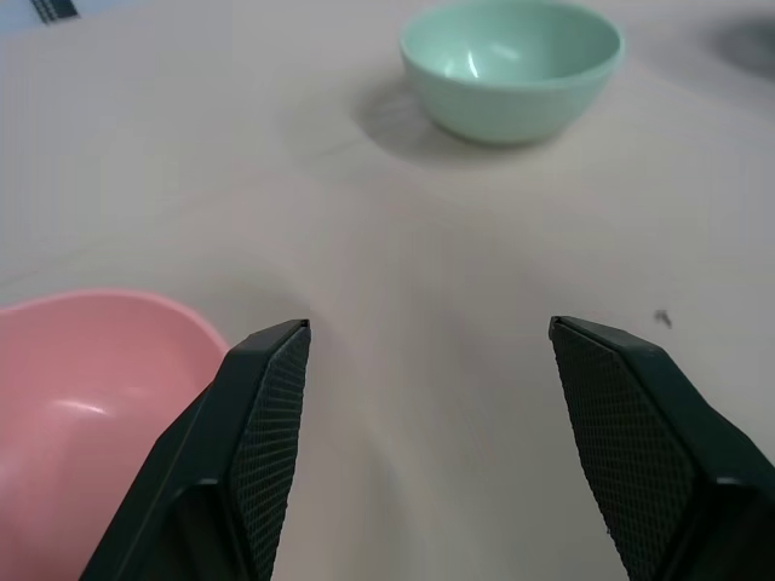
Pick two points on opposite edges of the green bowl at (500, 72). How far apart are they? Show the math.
Actual size ≈ 11.6 cm
Endpoints: (407, 72), (612, 72)
Apparent size = 612 - 407 = 205 px
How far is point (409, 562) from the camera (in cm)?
15.1
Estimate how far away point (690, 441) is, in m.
0.060
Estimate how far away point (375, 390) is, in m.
0.198
